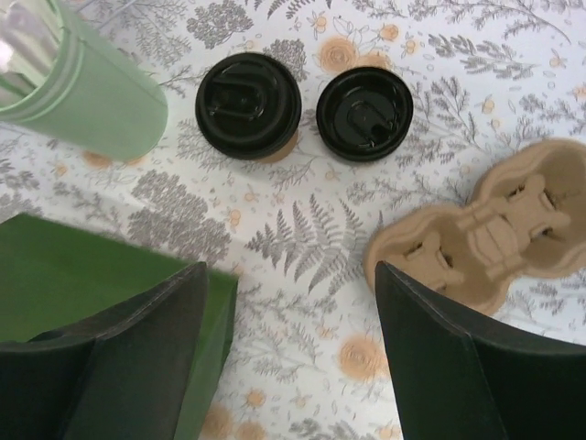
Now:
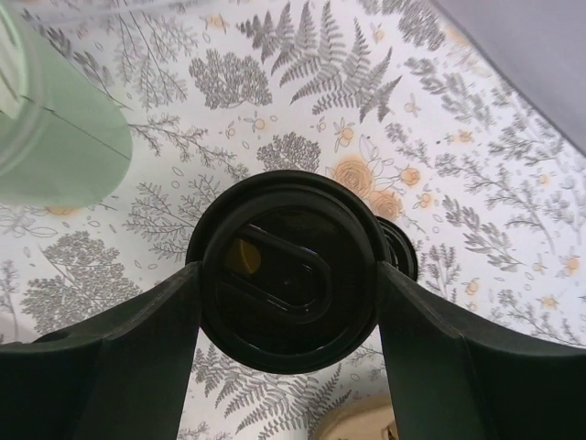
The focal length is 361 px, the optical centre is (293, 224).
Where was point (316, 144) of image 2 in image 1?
[298, 40]
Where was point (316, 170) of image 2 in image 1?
[304, 60]
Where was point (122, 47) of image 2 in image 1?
[139, 34]
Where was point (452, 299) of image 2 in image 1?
[471, 122]
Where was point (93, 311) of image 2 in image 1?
[174, 225]
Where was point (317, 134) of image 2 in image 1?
[296, 32]
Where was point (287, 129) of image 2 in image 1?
[272, 39]
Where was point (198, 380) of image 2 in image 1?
[264, 257]
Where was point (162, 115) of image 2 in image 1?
[179, 68]
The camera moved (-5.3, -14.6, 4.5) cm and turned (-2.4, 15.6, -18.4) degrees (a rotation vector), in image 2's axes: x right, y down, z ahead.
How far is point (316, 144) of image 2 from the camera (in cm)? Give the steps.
Match in image 1: (298, 40)
Lens distortion: small
Without the rotation = (298, 40) rotated by (2.4, -15.6, 18.4) degrees = (262, 14)
Disparity in y = 14 - 144 = -130 px
Pixels from centre = 14 - 224 = -210 px
Depth = (focal length * move down - pixels from centre * move ahead) / disparity = (361 * (-14.6) - (-210) * 4.5) / (-130) = (-5270.6 - (-945)) / (-130) = -4325.6 / (-130) = 33.3 cm
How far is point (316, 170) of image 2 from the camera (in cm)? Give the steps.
Match in image 1: (304, 60)
Lens distortion: small
Without the rotation = (304, 60) rotated by (2.4, -15.6, 18.4) degrees = (261, 36)
Disparity in y = 36 - 170 = -134 px
Pixels from centre = 36 - 224 = -188 px
Depth = (focal length * move down - pixels from centre * move ahead) / disparity = (361 * (-14.6) - (-188) * 4.5) / (-134) = (-5270.6 - (-846)) / (-134) = -4424.6 / (-134) = 33.0 cm
